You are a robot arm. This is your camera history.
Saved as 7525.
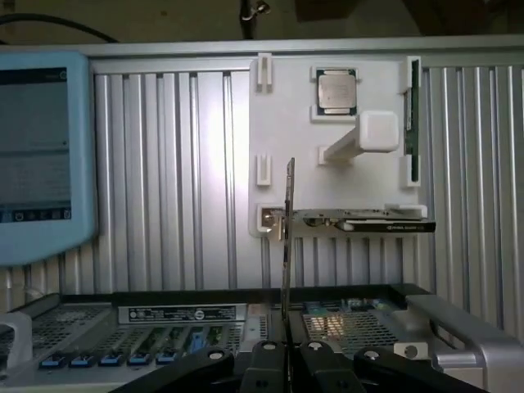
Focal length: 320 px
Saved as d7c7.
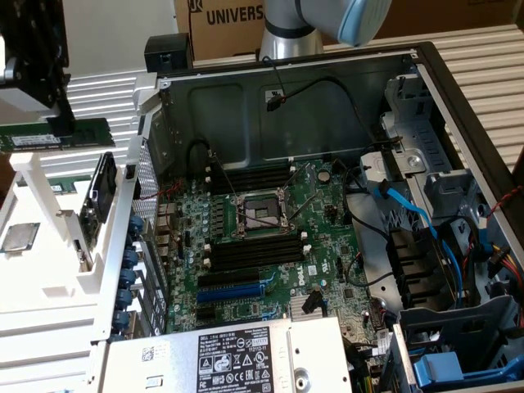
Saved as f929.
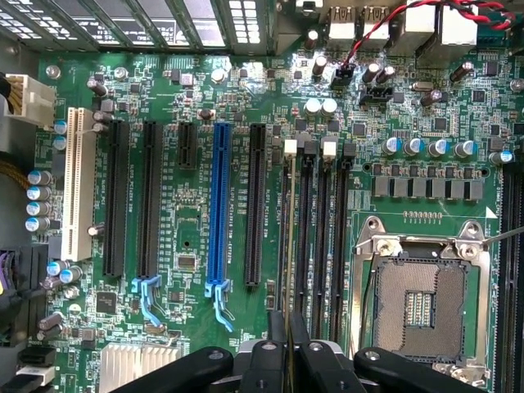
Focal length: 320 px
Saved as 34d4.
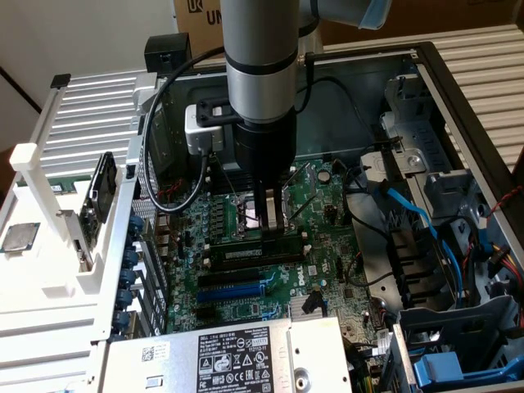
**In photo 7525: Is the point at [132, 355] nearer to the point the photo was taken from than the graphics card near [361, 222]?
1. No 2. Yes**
2

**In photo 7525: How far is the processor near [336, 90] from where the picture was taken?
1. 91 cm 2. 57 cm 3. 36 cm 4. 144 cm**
3

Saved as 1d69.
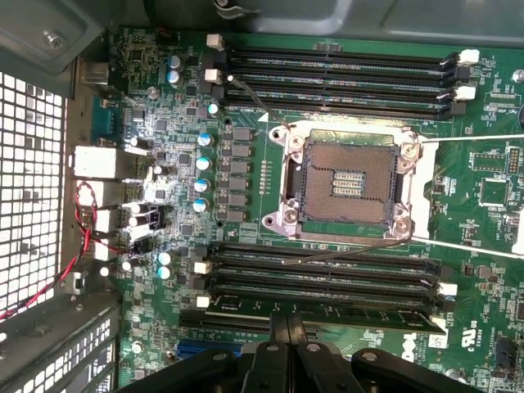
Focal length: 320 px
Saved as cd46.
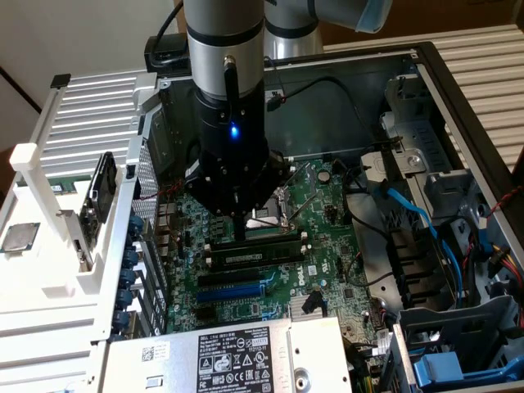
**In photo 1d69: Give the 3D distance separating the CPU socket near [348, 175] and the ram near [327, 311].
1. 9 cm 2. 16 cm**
1

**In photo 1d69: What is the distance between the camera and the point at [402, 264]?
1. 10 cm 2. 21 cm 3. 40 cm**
2

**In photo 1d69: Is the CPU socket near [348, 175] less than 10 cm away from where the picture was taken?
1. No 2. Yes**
1

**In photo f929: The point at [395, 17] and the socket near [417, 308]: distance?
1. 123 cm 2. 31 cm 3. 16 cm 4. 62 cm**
3

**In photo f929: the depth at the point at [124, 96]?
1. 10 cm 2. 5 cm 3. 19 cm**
3

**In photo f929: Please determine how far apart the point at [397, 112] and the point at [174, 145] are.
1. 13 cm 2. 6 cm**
1

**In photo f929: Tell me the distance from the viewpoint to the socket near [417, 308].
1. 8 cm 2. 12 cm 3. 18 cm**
3

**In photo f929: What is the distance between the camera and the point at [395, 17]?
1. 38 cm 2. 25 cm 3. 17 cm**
3

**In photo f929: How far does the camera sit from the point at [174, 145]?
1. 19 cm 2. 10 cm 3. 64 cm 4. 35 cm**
1

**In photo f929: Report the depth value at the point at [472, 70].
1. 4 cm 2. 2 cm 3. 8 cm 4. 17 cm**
4

